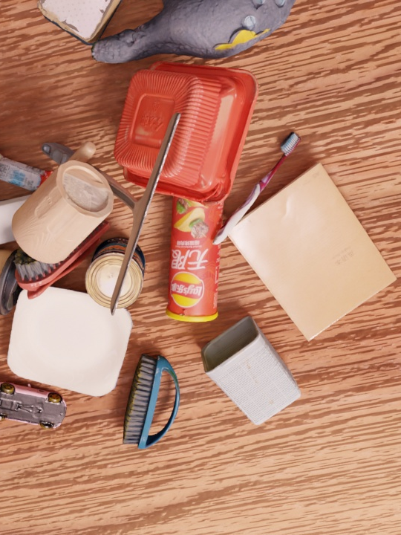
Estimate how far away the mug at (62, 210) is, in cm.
81.7
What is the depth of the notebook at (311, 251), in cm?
91.7
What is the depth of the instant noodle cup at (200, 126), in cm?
82.5
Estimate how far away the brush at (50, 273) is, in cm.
89.9
